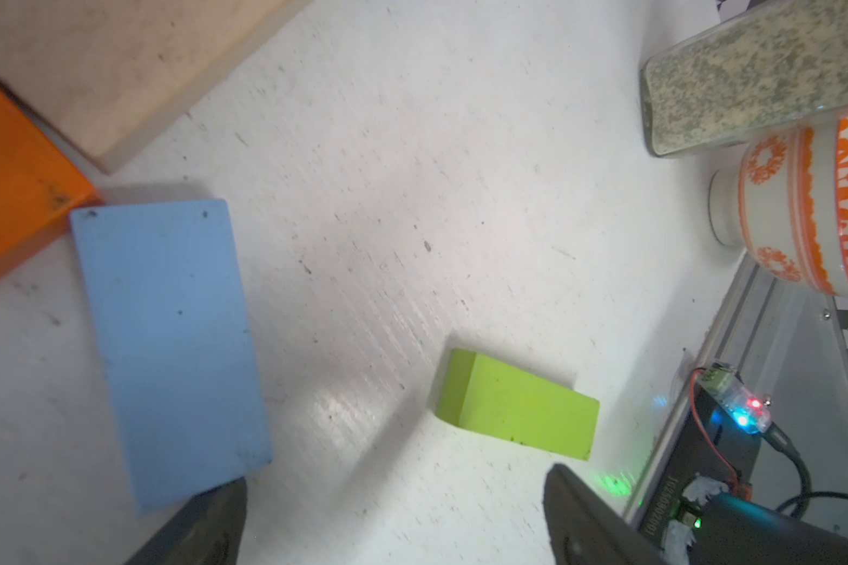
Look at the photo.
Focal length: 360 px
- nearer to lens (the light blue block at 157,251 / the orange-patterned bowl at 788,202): the light blue block
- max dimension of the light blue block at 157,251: 5.9 cm
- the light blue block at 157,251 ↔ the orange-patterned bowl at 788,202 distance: 29.1 cm
